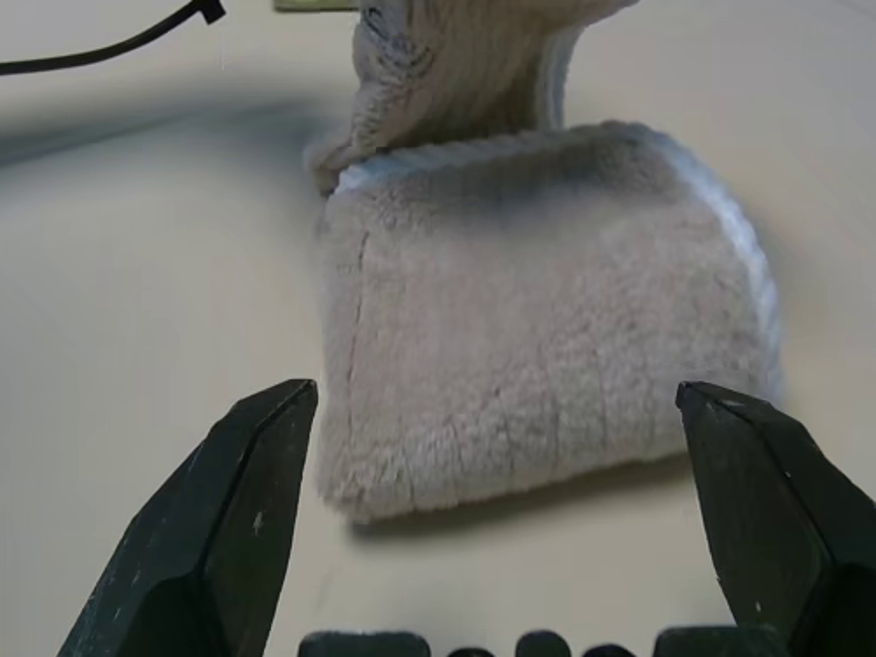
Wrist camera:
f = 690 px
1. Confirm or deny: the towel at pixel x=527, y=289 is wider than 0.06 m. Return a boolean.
True
